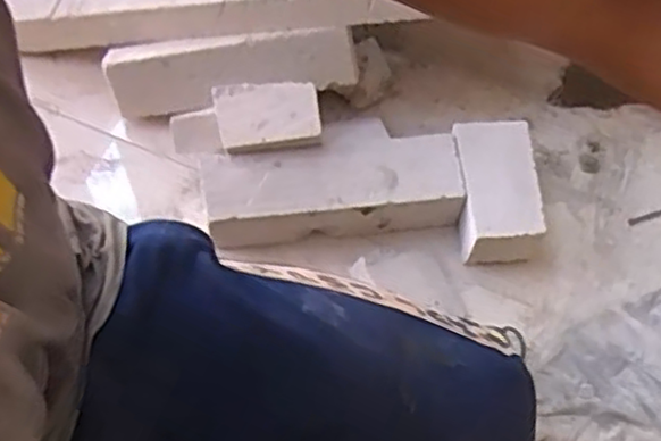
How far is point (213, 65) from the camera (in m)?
0.913
